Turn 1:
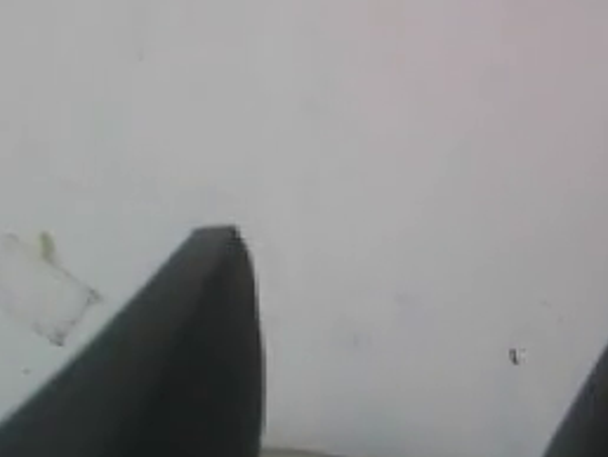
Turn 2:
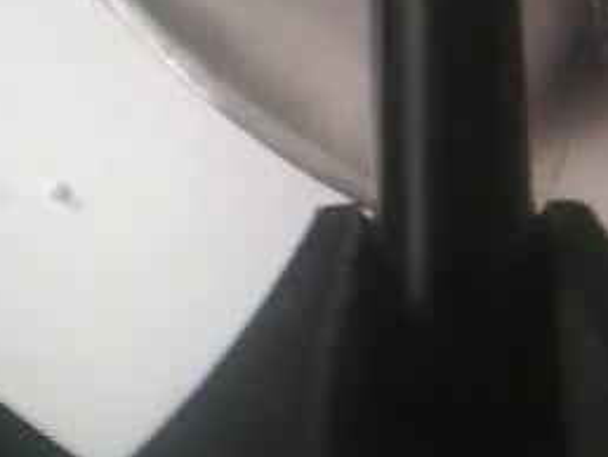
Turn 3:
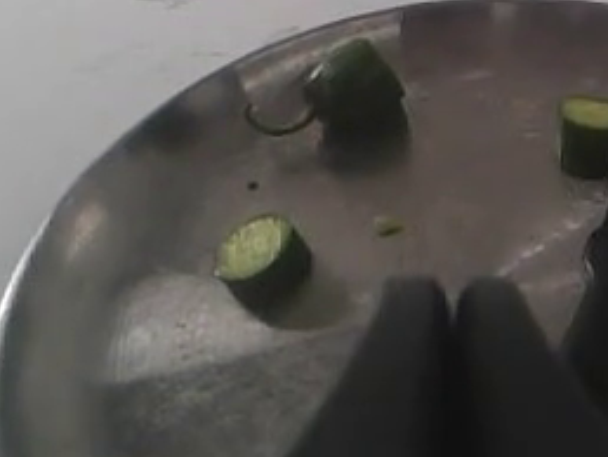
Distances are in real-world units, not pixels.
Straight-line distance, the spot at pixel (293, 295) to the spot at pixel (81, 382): 6.4 centimeters.
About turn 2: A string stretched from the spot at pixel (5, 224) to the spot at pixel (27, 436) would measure 3.6 centimeters.
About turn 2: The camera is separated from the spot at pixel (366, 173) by 16.2 centimeters.
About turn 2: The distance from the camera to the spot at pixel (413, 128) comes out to 10.8 centimeters.
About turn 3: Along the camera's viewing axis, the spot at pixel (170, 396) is 32.9 centimeters out.
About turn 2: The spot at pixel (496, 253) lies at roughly 10.6 centimeters from the camera.
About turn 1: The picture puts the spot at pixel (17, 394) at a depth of 40.6 centimeters.
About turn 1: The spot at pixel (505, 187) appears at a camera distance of 35.9 centimeters.
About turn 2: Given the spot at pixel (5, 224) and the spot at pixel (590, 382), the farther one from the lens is the spot at pixel (5, 224).
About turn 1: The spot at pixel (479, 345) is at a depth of 35.0 centimeters.
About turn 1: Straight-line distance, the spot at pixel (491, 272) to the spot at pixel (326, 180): 6.4 centimeters.
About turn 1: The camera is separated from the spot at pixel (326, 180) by 38.4 centimeters.
